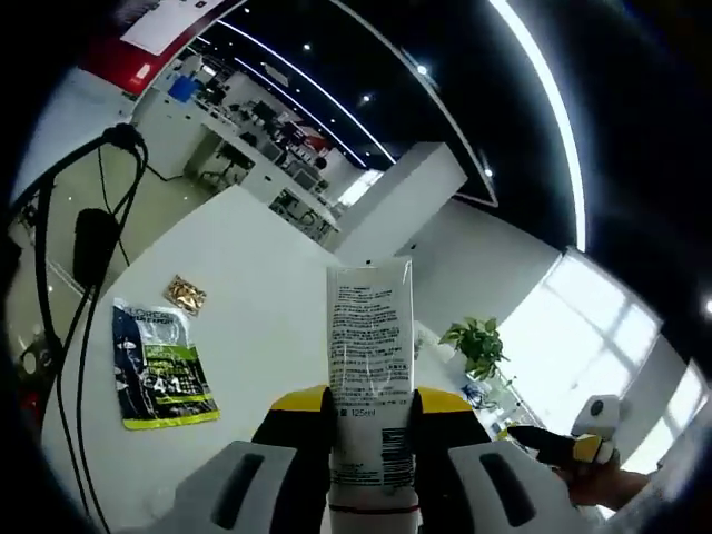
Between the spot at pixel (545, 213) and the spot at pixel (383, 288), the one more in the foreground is the spot at pixel (383, 288).
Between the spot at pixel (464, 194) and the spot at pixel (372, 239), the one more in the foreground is the spot at pixel (372, 239).
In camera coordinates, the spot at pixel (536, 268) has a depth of 8 feet.
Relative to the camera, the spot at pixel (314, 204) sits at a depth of 9 feet.
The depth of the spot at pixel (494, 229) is 10 feet.
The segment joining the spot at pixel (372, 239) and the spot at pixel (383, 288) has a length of 10 feet.
